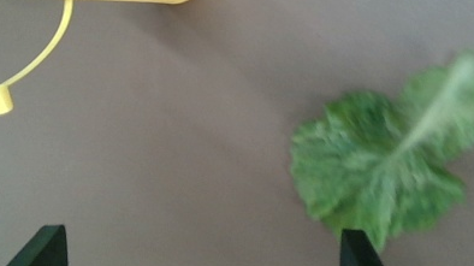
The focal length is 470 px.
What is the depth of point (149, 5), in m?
0.420
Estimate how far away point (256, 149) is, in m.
0.396
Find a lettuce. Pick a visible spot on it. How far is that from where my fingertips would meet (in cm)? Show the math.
Where the fingertips would meet: pixel (208, 240), depth ≈ 16.4 cm
Lettuce: pixel (371, 173), depth ≈ 34.7 cm
Ahead = object depth − fingertip depth = 34.7 − 16.4 = 18.3 cm
Right of the fingertips ≈ 11.0 cm
Down from the fingertips ≈ 1.7 cm
Straight-line distance = √(ahead² + right² + down²) = √(18.3² + 11.0² + 1.7²) = 21.4 cm
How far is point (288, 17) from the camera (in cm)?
37.4
